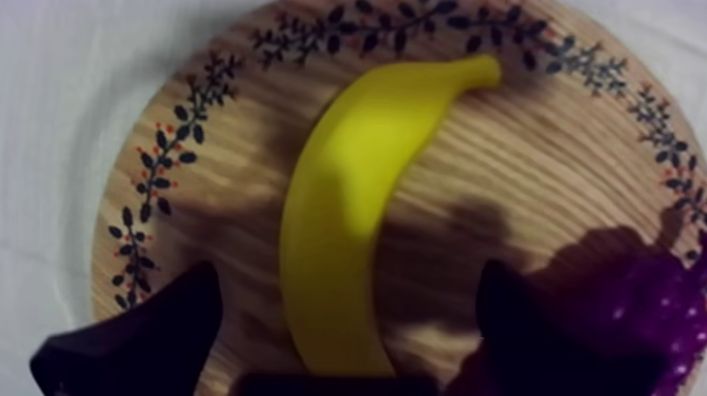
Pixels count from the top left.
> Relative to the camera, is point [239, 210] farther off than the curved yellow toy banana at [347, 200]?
yes
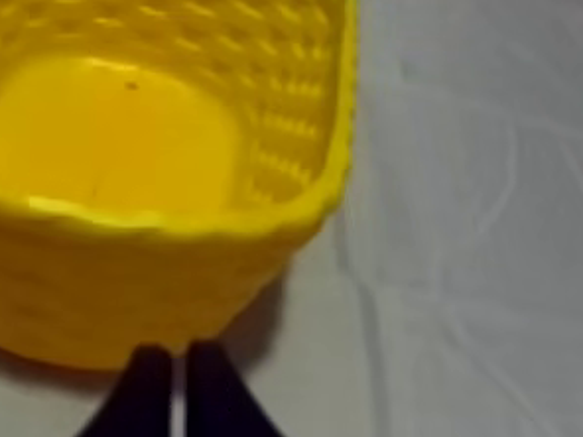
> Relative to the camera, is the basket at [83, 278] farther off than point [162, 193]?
no
